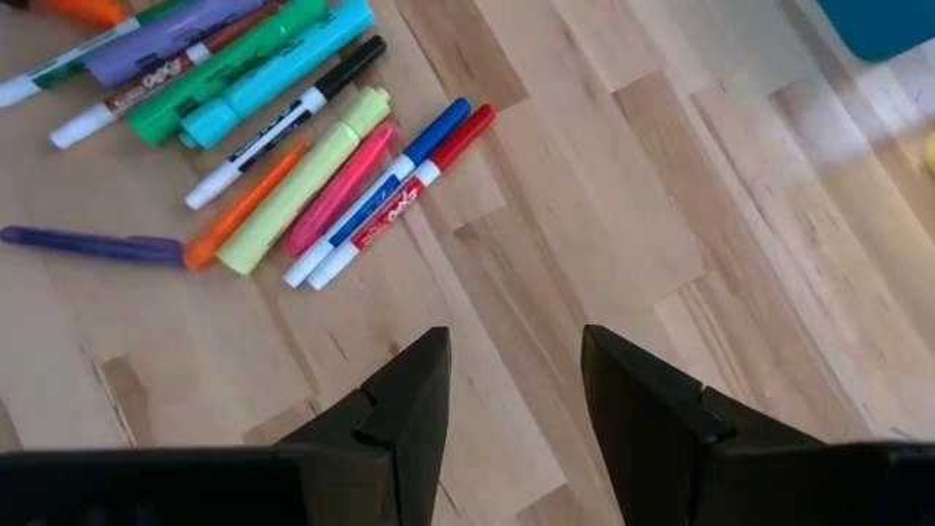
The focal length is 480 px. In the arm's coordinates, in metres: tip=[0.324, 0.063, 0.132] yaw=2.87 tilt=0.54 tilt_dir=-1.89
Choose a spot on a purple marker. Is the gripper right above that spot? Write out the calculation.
Purple marker: pixel (143, 48)
Going straight down, the gripper lands at: (484, 346)
Offset right in the image ≈ -0.184 m
Offset up in the image ≈ 0.154 m
Image right, in the arm's axes = (cos(yaw), sin(yaw)) = (cos(2.87), sin(2.87)) = (-0.963, 0.268)
Image up, in the arm's axes = (-sin(yaw), cos(yaw)) = (-0.268, -0.963)
Move = offset right × image right + offset up × image up = -0.184 × (-0.963, 0.268) + 0.154 × (-0.268, -0.963) = (0.136, -0.198) m
Target = tip + move = (0.324, 0.063) + (0.136, -0.198) = (0.460, -0.135) m
Distance to move = √(0.136² + (-0.198)²) = 0.240 m
Lined up (within 0.02 m)? 0.240 ≥ 0.02, so no
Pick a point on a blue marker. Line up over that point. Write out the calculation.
Blue marker: pixel (417, 152)
Going straight down, the gripper lands at: (484, 346)
Offset right in the image ≈ -0.038 m
Offset up in the image ≈ 0.104 m
Image right, in the arm's axes = (cos(yaw), sin(yaw)) = (cos(2.87), sin(2.87)) = (-0.963, 0.268)
Image up, in the arm's axes = (-sin(yaw), cos(yaw)) = (-0.268, -0.963)
Move = offset right × image right + offset up × image up = -0.038 × (-0.963, 0.268) + 0.104 × (-0.268, -0.963) = (0.009, -0.110) m
Target = tip + move = (0.324, 0.063) + (0.009, -0.110) = (0.333, -0.047) m
Distance to move = √(0.009² + (-0.110)²) = 0.110 m
Lined up already (within 0.02 m)? 0.110 ≥ 0.02, so no
